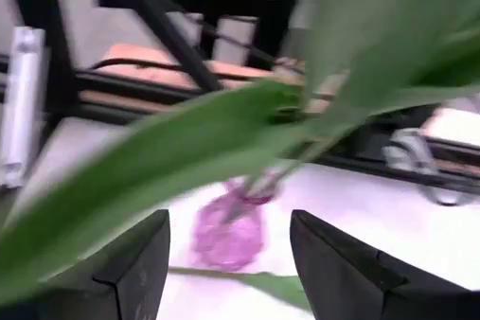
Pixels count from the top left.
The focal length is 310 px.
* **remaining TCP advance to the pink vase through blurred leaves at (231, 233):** 11.4 centimetres.
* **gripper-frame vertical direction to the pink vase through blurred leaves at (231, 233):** Down.
